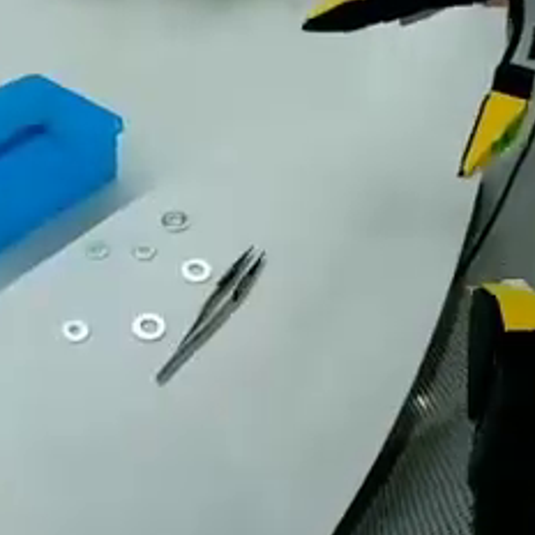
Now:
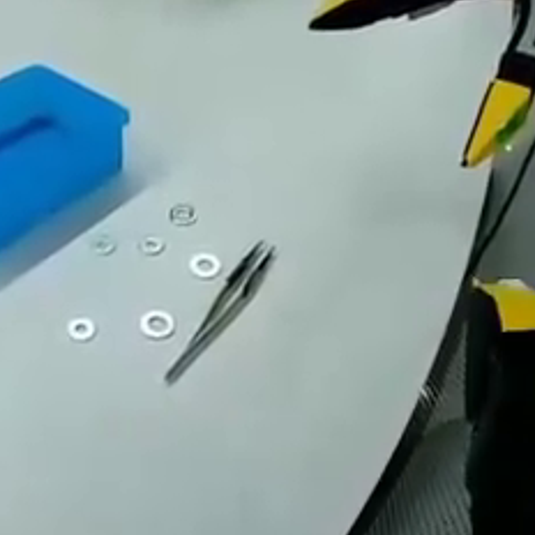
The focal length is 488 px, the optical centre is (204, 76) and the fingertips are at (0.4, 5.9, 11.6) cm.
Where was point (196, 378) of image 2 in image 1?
[187, 379]
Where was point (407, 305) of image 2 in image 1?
[394, 312]
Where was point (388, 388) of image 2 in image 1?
[377, 396]
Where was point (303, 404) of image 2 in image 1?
[290, 407]
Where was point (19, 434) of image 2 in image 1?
[14, 433]
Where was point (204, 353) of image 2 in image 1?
[194, 355]
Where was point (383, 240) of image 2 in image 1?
[372, 248]
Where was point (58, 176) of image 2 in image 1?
[54, 182]
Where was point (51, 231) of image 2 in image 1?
[47, 236]
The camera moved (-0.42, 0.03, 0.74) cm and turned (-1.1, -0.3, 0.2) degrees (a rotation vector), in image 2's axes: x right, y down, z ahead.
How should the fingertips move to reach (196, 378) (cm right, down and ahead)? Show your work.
Same point in image 1: (187, 379)
Lens distortion: too large to triangulate
Depth by eye ≈ 22.6 cm
Right of the camera ≈ -0.4 cm
Down from the camera ≈ 16.2 cm
Offset = (right, down, depth) − fingertips = (-0.4, 16.2, 22.6) − (0.4, 5.9, 11.6) = (-0.8, 10.3, 11.0) cm
If I closed now, would that point be between the fingertips? no
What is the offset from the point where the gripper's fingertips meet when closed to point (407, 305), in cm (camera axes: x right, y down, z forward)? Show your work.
Same point in image 1: (394, 312)
Lens distortion: too large to triangulate
Depth by eye ≈ 26.9 cm
Right of the camera ≈ 13.0 cm
Down from the camera ≈ 14.7 cm
Offset = (right, down, depth) − fingertips = (13.0, 14.7, 26.9) − (0.4, 5.9, 11.6) = (12.6, 8.8, 15.3) cm
If I closed now, would that point be between the fingertips? no
